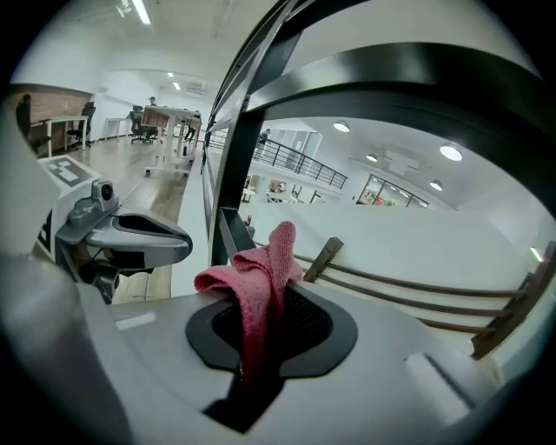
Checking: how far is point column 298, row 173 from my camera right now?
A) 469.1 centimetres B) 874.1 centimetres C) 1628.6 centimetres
A
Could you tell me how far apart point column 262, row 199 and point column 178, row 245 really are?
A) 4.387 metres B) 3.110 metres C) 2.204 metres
A
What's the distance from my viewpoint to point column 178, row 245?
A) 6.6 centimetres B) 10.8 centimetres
B
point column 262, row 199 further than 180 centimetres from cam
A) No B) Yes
B
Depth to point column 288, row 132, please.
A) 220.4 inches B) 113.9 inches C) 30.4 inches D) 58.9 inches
A
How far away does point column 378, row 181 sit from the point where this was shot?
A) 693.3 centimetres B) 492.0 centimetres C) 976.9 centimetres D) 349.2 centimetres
B
